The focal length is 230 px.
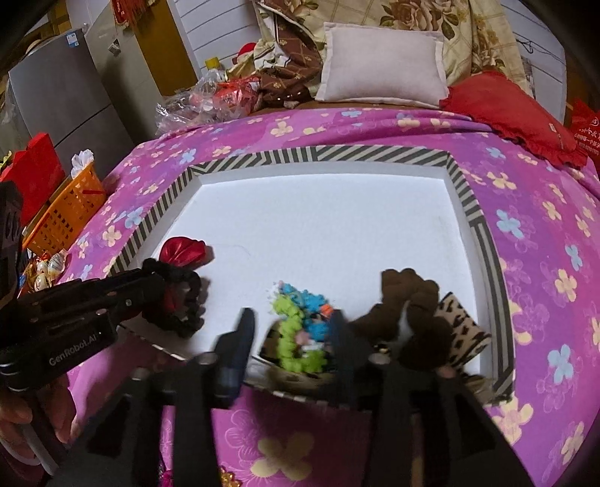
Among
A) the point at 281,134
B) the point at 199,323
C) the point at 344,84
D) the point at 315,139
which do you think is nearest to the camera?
the point at 199,323

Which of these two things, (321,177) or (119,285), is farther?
(321,177)

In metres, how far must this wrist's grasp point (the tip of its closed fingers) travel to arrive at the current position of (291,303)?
0.009

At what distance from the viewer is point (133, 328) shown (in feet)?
0.581

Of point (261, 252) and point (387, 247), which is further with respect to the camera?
point (261, 252)

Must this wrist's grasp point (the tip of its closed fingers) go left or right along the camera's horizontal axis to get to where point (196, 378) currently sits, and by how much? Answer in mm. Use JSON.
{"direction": "left", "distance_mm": 32}

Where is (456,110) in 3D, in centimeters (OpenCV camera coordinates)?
(39.3, -34.4, 34.8)

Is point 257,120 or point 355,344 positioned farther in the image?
point 257,120

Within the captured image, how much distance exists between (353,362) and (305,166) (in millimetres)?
222

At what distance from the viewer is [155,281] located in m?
0.149

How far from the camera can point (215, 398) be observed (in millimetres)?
63

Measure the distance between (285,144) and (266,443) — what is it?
32.7cm

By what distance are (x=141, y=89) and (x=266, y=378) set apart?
5.845 ft

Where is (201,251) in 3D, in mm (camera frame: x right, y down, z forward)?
(-80, -4, 200)

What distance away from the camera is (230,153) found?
373 mm

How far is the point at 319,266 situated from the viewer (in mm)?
174

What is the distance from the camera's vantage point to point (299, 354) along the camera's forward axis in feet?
0.363

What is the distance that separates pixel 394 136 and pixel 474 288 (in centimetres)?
25.6

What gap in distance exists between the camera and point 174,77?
858 millimetres

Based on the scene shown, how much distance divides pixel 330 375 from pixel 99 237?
0.416m

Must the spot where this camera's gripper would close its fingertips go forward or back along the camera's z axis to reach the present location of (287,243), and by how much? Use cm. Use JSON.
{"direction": "forward", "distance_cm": 6.7}

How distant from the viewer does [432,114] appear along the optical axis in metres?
0.298

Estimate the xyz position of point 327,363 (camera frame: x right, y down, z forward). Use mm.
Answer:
(19, 55, 106)

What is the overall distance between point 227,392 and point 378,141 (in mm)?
336

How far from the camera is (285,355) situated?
110mm

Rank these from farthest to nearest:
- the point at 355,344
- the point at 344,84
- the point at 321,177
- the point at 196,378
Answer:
the point at 344,84 > the point at 321,177 > the point at 355,344 > the point at 196,378

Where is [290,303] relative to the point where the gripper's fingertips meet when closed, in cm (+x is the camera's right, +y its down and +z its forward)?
(-0.1, -0.9, 0.2)
